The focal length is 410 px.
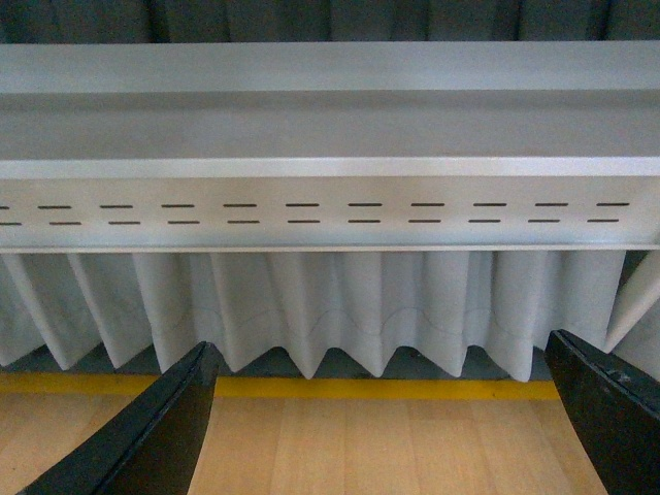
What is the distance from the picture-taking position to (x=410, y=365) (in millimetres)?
839

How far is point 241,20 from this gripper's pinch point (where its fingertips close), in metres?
0.576

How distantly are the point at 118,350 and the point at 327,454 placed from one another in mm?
447

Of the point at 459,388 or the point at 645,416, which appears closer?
the point at 645,416

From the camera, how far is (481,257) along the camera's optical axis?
0.688 meters

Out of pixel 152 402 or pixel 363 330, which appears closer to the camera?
pixel 152 402

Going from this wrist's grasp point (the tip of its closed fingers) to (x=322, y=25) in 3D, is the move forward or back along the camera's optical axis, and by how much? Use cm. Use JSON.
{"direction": "forward", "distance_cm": 48.1}

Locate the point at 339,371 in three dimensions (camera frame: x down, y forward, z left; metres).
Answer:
(0.243, 0.835, -0.019)

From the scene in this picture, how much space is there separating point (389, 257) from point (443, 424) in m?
0.320

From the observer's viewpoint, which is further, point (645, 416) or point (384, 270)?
point (384, 270)

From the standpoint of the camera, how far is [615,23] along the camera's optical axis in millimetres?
550

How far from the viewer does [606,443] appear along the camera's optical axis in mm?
81

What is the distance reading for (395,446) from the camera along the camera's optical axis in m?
0.704

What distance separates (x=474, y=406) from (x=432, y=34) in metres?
0.641

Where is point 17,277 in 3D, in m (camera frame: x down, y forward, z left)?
(0.045, 0.711, 0.548)

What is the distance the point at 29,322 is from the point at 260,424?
0.539 metres

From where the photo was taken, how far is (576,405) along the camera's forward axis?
0.291 ft

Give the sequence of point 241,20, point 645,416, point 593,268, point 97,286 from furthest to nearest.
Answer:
point 97,286 > point 593,268 > point 241,20 > point 645,416

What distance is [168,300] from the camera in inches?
28.73

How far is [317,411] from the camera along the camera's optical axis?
762 millimetres

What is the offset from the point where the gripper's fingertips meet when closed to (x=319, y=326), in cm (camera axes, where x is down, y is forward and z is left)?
(11.6, 67.1, 2.9)

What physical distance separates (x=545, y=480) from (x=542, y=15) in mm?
693

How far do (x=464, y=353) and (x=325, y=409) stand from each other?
28.9 cm

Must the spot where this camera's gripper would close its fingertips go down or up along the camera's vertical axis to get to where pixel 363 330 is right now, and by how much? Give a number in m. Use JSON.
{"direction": "down", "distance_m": 0.118}

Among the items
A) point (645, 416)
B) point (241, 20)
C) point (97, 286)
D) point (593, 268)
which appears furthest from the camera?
point (97, 286)

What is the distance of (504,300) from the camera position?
28.48 inches

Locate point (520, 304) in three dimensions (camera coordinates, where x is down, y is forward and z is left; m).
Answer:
(0.090, 0.703, -0.327)
